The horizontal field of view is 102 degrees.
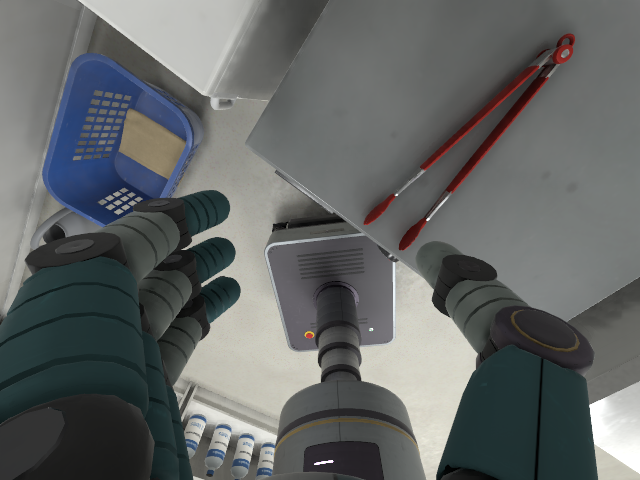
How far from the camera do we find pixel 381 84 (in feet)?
0.971

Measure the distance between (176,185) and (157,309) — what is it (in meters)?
1.216

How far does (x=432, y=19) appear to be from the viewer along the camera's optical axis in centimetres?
26.9

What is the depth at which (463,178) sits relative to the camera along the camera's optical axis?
1.047 feet

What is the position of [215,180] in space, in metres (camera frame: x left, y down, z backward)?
(0.484, -0.276, -1.208)

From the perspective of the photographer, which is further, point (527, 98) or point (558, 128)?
point (558, 128)

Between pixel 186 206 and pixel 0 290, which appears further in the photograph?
pixel 0 290

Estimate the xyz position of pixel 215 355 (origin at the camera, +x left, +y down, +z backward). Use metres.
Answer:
(0.702, 0.775, -1.750)

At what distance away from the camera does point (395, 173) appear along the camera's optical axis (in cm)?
34.1

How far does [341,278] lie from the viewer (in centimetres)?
111.2

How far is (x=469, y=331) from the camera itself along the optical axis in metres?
0.136

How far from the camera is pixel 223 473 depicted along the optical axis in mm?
1896

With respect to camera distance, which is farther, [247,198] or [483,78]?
[247,198]

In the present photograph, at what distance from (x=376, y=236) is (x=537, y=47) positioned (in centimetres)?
27.1

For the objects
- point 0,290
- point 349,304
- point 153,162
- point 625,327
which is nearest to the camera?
point 625,327

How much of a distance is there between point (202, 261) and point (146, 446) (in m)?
0.133

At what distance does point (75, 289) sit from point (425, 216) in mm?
357

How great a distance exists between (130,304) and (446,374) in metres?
2.164

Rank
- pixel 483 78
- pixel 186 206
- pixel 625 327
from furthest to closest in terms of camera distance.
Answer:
pixel 625 327 > pixel 483 78 > pixel 186 206

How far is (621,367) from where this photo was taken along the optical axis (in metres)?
0.458

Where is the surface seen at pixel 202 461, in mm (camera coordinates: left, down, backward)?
(843, 1589, -1870)

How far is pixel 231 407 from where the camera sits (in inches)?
76.12

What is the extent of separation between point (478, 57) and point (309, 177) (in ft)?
0.747
